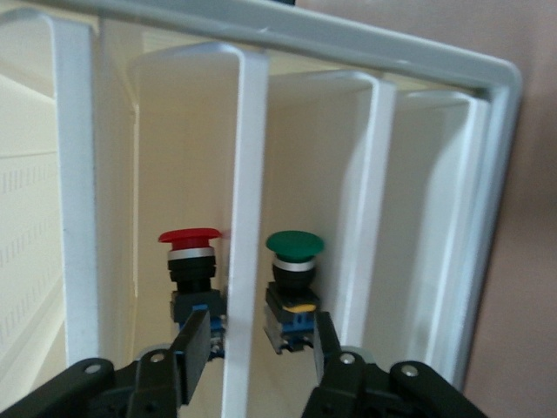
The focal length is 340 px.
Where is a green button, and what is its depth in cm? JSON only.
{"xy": [292, 246], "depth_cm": 21.7}
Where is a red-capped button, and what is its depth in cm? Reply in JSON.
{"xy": [194, 237], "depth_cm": 19.8}
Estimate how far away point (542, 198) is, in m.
0.180
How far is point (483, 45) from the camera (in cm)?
21.5
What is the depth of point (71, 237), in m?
0.126
